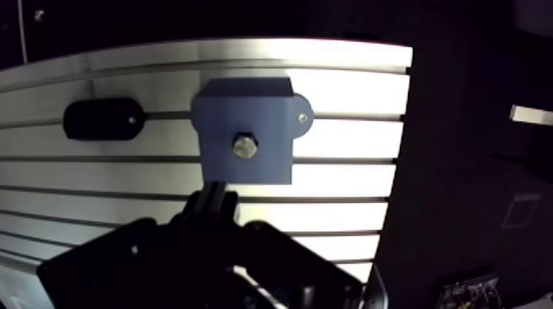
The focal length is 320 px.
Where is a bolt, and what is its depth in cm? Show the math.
Position in the image: (244, 146)
Edges: (233, 145), (257, 145)
Apparent span = 257 - 233 = 24 px
True span ≈ 1.8 cm
Depth = focal length * true span / apparent span = 320 * 1.8 / 24 = 24.0 cm
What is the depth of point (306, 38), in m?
0.272
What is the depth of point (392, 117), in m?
0.311
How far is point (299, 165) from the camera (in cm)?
33.1
